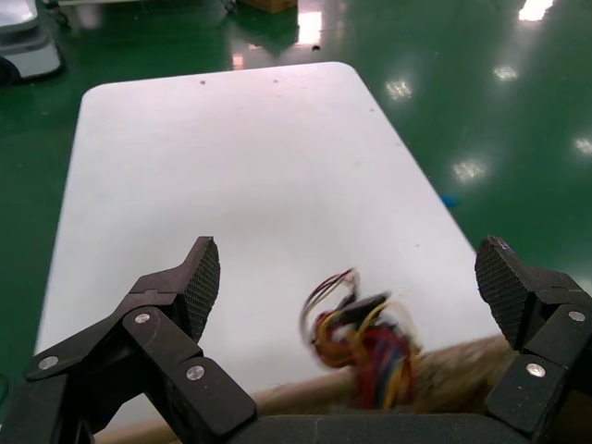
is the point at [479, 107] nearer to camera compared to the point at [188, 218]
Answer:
No
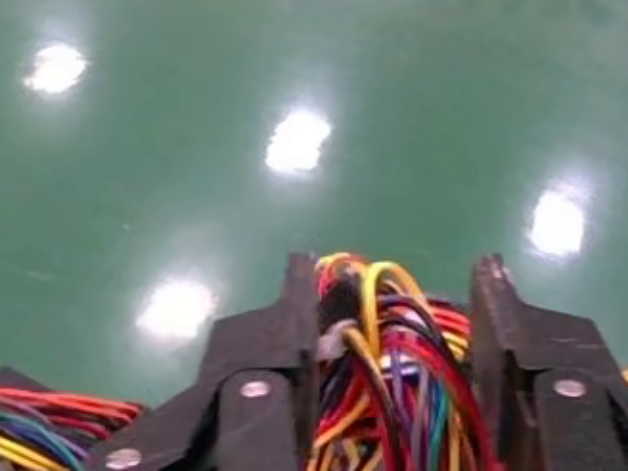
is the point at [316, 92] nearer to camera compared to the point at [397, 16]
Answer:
Yes
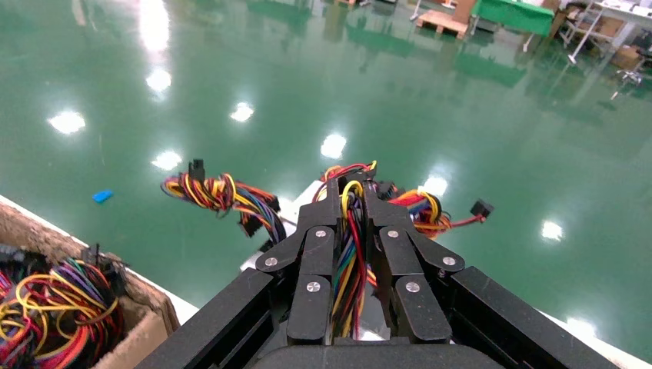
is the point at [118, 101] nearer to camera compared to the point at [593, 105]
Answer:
Yes
